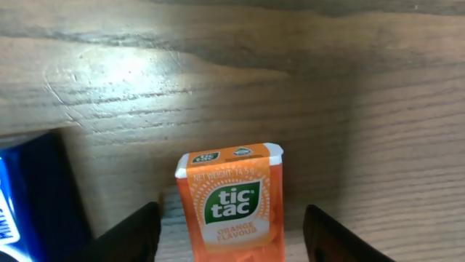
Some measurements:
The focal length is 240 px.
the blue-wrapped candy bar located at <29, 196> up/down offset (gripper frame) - Up 2.5 cm.
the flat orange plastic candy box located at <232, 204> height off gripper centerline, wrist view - Up 1.6 cm.
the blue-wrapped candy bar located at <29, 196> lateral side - Left.
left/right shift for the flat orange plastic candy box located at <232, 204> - Right 0.2 cm.
